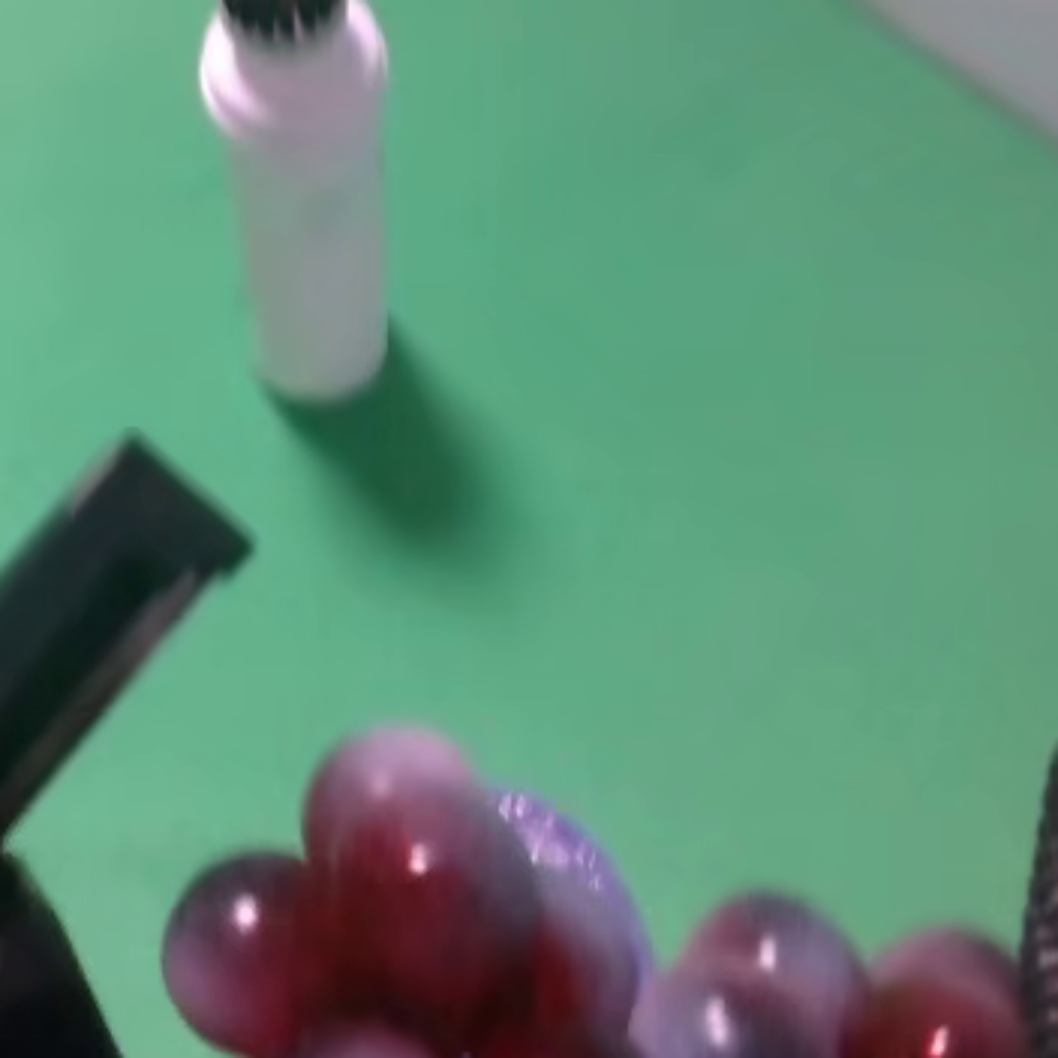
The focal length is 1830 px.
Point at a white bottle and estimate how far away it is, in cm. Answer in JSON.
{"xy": [299, 181], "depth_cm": 39.0}
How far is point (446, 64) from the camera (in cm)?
52.7
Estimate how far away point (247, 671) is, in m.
0.440
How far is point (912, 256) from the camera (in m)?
0.492
